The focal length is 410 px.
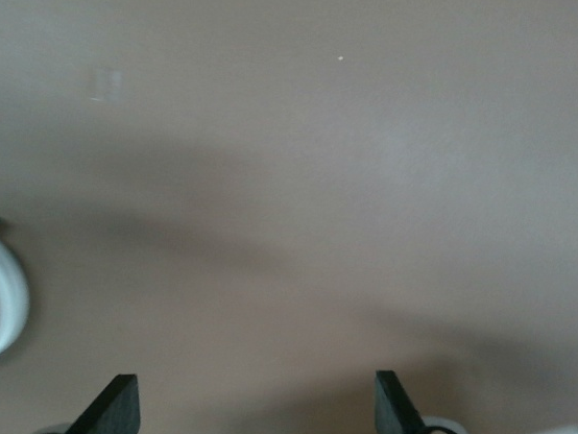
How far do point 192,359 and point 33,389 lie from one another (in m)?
0.172

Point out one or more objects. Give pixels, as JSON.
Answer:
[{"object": "white curved ring", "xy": [5, 297]}]

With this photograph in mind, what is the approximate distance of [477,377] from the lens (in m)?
0.437

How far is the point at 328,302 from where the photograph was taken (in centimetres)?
41.4

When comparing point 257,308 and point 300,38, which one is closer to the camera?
point 300,38

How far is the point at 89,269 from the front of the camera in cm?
39.5

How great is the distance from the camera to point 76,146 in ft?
1.225

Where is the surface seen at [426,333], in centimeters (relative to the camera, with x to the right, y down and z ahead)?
(14.5, 12.3, 42.5)

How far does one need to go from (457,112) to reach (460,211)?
9.6 cm

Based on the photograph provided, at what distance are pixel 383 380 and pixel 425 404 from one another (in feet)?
1.175

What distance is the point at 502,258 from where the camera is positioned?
41.4cm

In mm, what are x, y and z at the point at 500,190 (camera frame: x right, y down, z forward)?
(209, -26, 401)

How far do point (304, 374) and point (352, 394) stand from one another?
2.33 inches

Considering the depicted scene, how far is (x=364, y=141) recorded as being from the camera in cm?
38.6

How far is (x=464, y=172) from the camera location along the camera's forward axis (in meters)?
0.396

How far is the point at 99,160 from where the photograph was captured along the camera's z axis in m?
0.377

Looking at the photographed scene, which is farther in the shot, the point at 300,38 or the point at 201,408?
the point at 201,408
